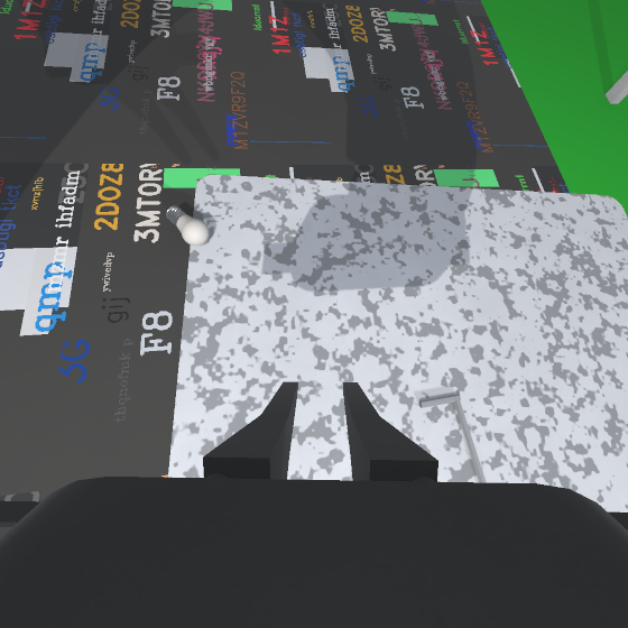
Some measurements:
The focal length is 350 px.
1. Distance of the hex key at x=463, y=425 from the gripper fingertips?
The gap is 14.2 cm.
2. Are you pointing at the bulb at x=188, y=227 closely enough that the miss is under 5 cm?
No.
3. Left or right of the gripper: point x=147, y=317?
Left!
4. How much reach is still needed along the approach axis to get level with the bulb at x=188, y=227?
It's 11.9 cm.
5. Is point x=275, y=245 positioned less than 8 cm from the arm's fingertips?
No.
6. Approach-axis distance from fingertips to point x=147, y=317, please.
9.9 cm.
